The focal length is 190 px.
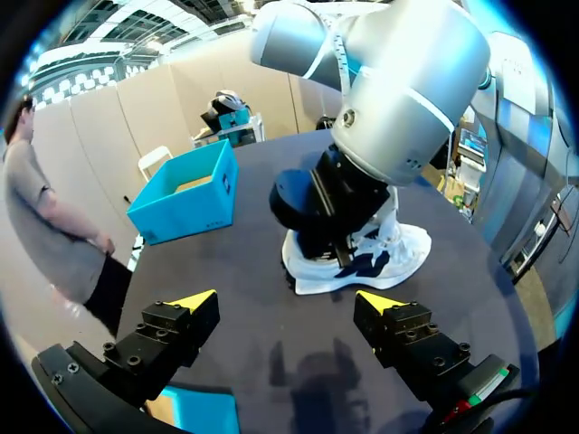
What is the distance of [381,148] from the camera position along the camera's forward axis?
12.2cm

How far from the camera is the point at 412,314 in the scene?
0.211 ft

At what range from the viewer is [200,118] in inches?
83.07

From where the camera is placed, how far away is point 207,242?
1.530 ft

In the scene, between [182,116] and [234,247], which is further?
[182,116]

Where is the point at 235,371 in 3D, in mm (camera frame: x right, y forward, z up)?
(-84, 233, -242)

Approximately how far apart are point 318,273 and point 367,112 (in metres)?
0.240

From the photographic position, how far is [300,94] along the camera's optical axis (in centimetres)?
192.1

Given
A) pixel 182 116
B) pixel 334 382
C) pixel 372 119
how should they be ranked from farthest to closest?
pixel 182 116, pixel 334 382, pixel 372 119

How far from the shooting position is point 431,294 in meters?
0.265

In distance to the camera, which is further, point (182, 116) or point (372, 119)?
point (182, 116)

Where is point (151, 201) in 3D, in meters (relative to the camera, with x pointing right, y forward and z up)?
(-0.474, 0.542, 0.072)

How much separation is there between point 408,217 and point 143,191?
79.7 cm

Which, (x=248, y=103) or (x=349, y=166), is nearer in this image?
(x=349, y=166)

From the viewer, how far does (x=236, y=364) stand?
241 millimetres

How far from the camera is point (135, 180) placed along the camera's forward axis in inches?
68.33

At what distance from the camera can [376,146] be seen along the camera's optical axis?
0.122 metres

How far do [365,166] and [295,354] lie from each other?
278mm

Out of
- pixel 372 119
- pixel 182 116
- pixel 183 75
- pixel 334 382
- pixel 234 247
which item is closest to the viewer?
pixel 372 119

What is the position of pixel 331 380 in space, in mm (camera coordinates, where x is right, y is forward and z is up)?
(65, 206, -234)

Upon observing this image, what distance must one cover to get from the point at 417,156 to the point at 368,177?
4.9 centimetres

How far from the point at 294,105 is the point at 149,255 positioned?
223.5cm

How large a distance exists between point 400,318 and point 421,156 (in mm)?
121
